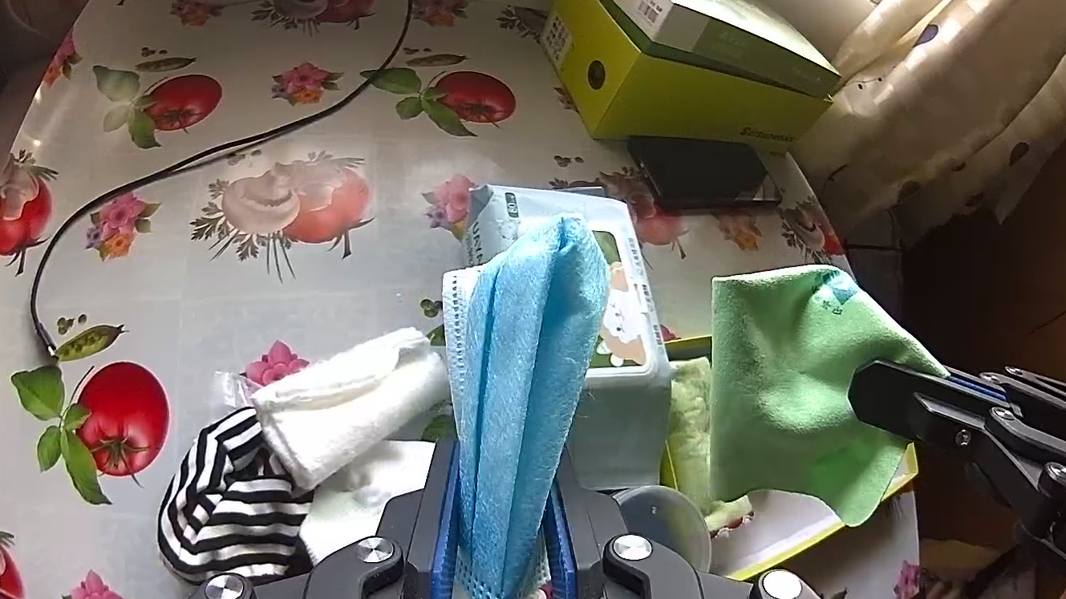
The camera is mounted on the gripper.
(1) Given the blue mask, is the socks left or right of it in the image?
Solution: left
(2) Benchmarked against the blue mask, is the socks farther or closer from the viewer's standpoint?
Solution: farther
(3) Is the socks slimmer than 1.9 centimetres? Return a boolean.
Solution: false
